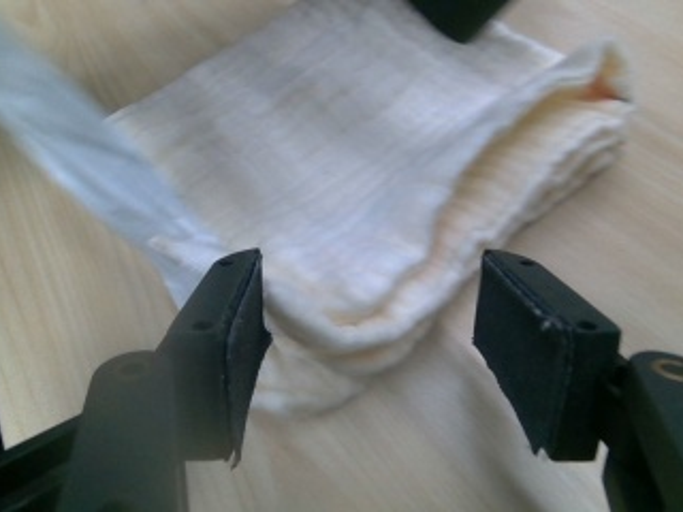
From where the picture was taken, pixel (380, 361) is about 13 cm away.
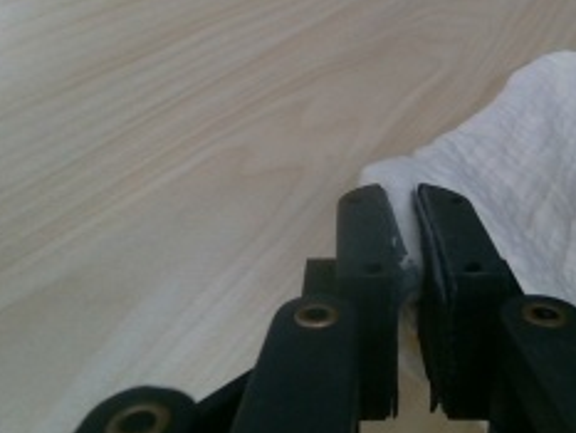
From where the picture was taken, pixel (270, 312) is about 18 cm away.
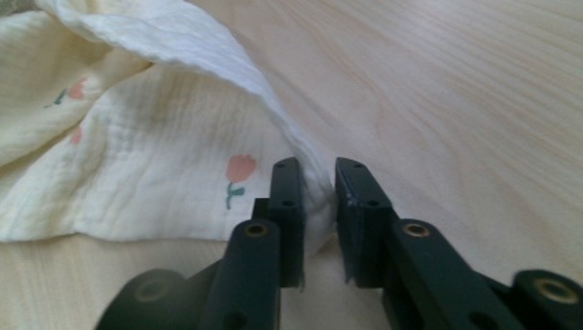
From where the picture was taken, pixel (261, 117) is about 13 cm away.
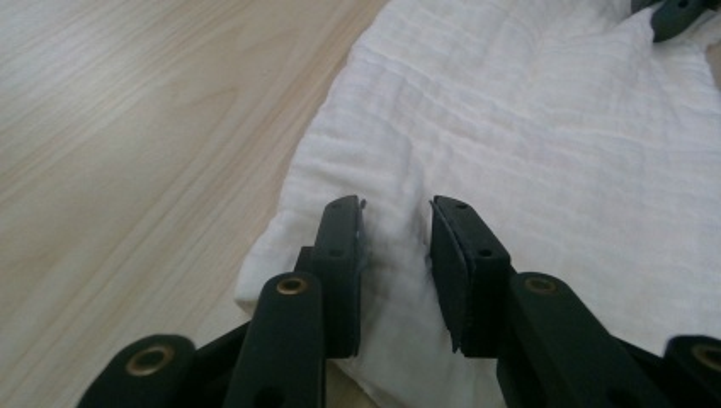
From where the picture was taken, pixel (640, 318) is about 9 cm away.
